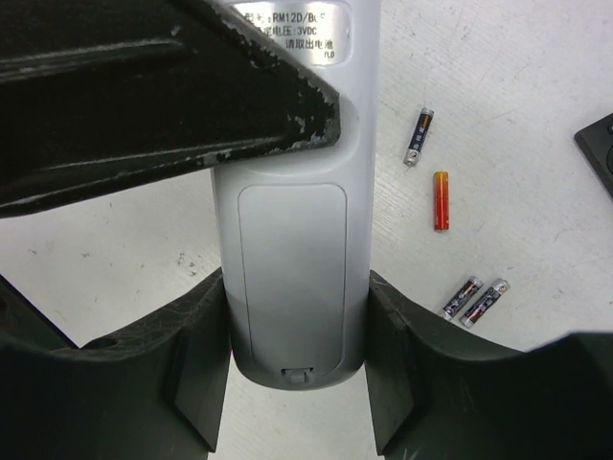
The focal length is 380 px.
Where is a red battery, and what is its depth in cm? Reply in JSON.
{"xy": [442, 176], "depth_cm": 27.6}
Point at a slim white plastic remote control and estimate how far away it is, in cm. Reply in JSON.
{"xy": [294, 211], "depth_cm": 9.8}
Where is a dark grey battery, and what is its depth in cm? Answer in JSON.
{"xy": [473, 285], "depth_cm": 27.0}
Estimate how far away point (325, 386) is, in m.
0.116
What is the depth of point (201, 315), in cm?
9.6
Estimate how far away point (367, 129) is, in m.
0.094
